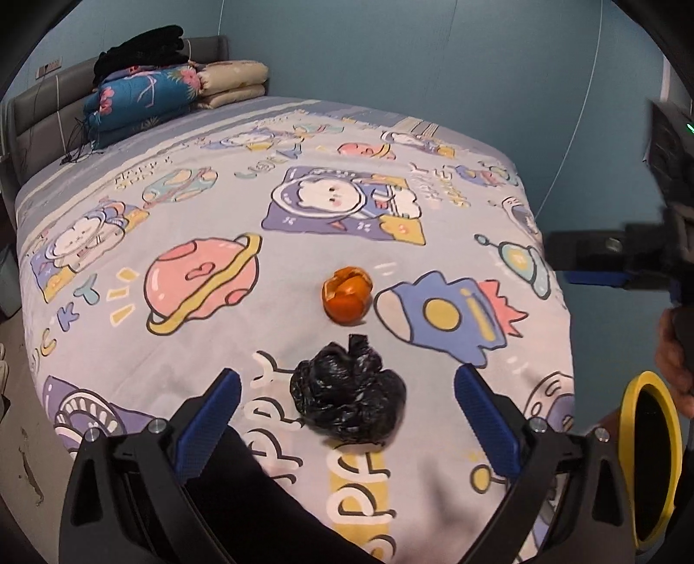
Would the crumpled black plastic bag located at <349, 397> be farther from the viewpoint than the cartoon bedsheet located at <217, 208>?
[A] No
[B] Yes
[A]

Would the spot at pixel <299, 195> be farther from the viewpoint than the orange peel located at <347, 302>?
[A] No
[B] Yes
[B]

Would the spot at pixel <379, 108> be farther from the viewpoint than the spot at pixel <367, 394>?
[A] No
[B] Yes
[B]

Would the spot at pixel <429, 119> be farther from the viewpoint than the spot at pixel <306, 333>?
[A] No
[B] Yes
[B]

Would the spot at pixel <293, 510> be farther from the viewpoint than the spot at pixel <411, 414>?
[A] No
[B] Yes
[A]

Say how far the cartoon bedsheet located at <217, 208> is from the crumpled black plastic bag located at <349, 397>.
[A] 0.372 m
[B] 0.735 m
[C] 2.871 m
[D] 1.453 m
[A]

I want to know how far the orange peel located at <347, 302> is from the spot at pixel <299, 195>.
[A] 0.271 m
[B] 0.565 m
[A]

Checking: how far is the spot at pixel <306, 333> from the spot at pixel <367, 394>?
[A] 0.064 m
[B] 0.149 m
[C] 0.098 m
[C]

